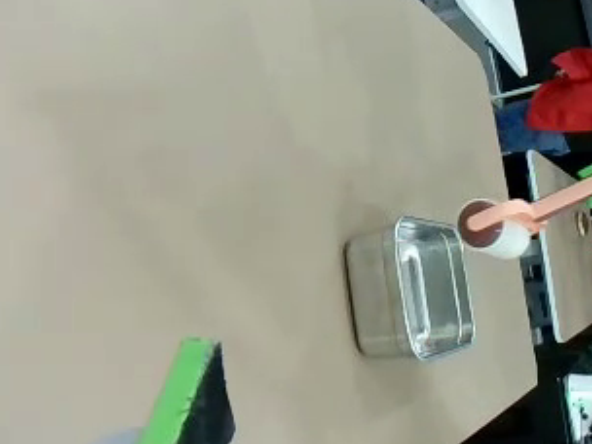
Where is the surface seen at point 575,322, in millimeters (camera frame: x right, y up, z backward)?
(917, -348, -2216)

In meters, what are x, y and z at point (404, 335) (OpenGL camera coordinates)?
(0.088, -0.095, -0.579)

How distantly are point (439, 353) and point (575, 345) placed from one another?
1845 mm

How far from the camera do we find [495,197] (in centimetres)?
110.4

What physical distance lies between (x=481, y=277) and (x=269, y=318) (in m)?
0.536

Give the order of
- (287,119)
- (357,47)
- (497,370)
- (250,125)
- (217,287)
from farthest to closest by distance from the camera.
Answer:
(497,370)
(357,47)
(287,119)
(250,125)
(217,287)

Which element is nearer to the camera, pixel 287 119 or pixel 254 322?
pixel 254 322

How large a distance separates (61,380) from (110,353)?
1.47 inches

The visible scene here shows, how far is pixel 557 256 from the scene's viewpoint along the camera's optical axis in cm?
217.1

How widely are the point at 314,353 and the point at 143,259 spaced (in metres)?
0.192

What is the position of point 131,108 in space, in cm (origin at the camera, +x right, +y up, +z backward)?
(-10.0, 6.6, -41.4)

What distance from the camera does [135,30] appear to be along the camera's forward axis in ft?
1.393

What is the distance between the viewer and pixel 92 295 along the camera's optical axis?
36.4 cm

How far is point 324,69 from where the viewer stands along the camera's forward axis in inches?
25.57

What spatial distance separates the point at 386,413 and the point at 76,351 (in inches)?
13.96

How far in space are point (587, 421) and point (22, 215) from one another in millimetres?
2090

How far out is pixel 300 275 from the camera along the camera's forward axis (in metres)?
0.550

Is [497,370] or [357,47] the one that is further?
[497,370]

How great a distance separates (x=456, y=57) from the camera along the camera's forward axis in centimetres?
105.8

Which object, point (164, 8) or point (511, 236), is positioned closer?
point (164, 8)

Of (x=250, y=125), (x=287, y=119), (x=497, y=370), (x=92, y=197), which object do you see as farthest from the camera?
(x=497, y=370)

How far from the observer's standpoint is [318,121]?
620mm

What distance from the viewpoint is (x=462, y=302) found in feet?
2.396
